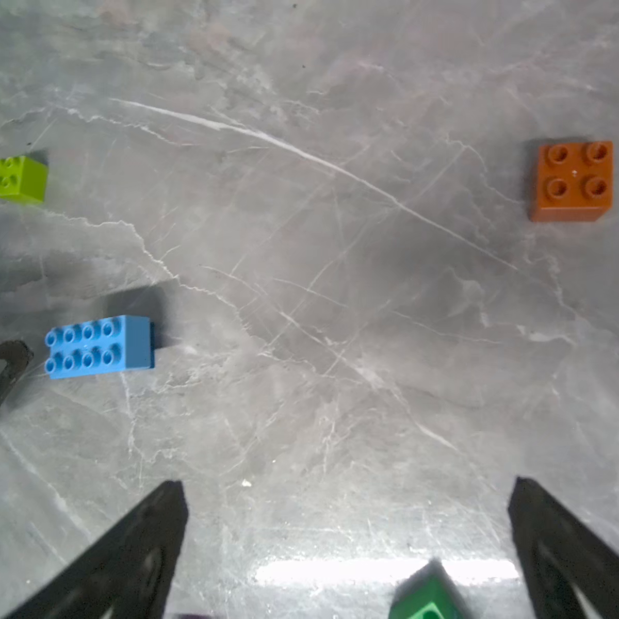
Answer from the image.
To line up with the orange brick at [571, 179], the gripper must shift right.
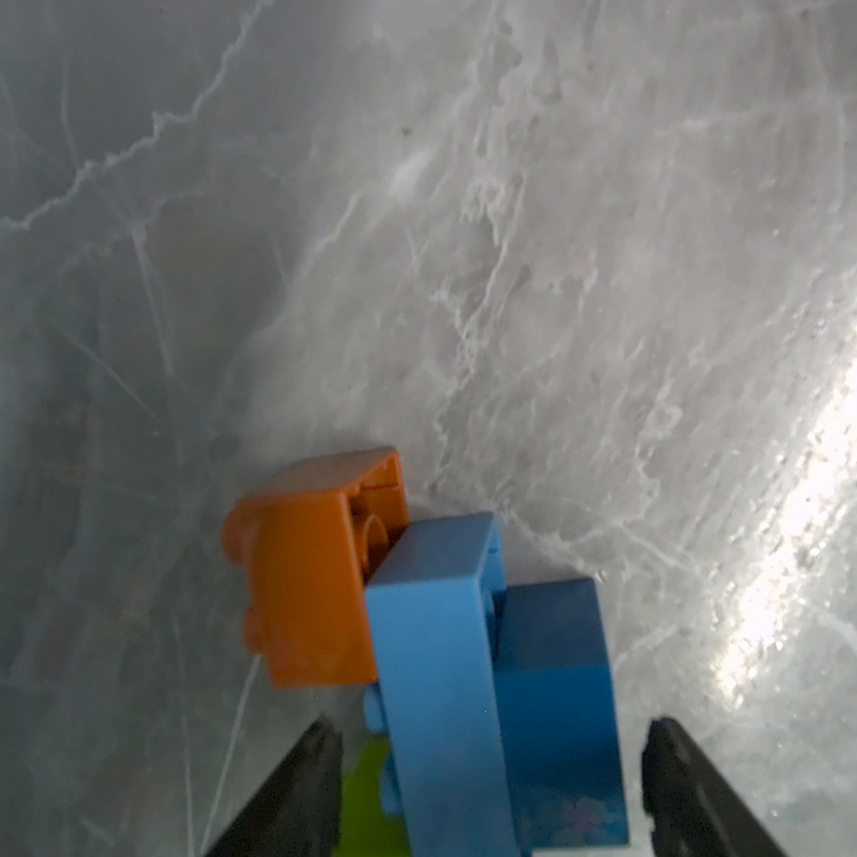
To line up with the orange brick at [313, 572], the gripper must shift left.
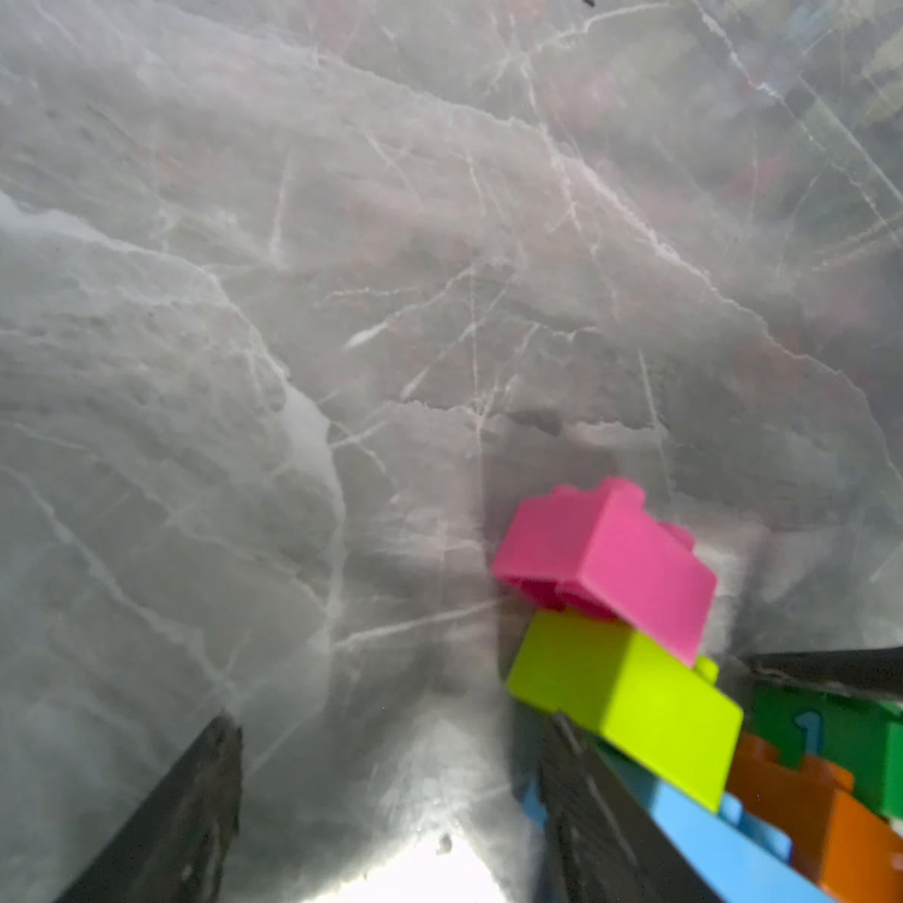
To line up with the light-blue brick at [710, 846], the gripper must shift right.
